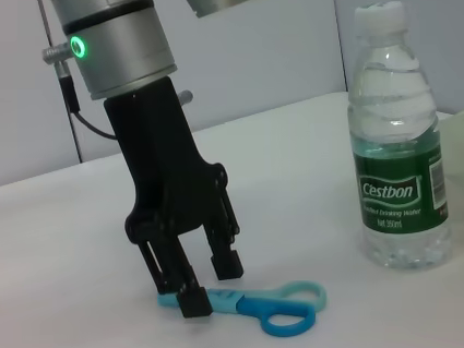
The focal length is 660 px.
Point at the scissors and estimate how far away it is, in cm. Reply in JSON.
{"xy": [260, 304], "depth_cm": 42.4}
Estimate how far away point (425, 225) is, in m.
0.44
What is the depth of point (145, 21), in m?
0.39
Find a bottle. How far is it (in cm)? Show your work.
Location: (391, 111)
Edges: (377, 5), (413, 268)
Span in pixels = sqrt((413 - 377)**2 + (268 - 5)**2) = 265 px
Physical span ~ 17.8 cm
Distance = focal length * physical span / span in pixels = 660 * 17.8 / 265 = 44.3 cm
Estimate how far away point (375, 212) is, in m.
0.45
